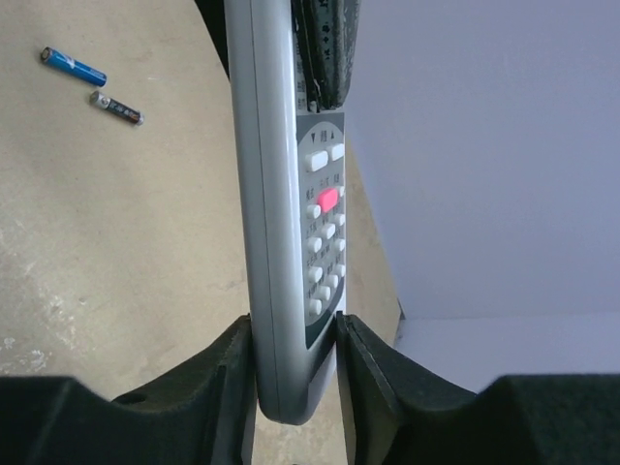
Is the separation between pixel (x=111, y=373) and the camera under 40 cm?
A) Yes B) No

A

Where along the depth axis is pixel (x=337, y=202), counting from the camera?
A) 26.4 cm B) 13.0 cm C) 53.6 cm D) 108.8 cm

B

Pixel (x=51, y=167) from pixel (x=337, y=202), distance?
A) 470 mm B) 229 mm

B

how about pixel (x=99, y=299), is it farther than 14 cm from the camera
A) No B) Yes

B

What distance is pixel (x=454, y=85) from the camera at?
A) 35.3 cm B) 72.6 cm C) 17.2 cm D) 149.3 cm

B

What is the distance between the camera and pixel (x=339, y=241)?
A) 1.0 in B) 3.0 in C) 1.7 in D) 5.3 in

D

